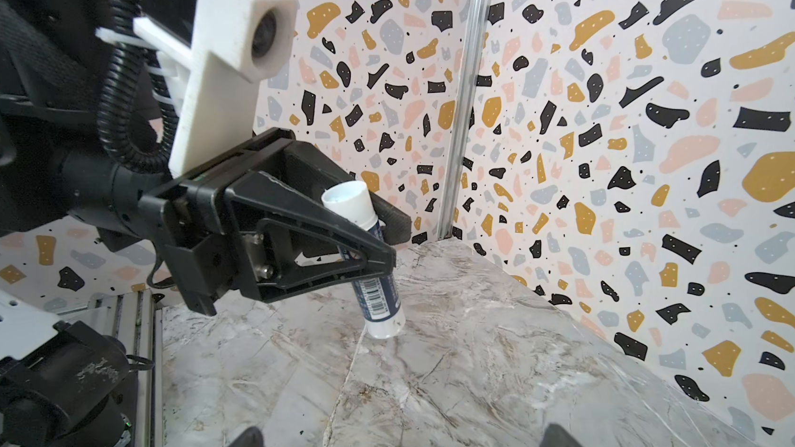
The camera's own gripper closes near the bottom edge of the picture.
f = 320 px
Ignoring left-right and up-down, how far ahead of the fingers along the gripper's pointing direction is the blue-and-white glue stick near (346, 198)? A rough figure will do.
About 9 centimetres.
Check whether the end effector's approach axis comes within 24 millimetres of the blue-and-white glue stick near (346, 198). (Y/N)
N
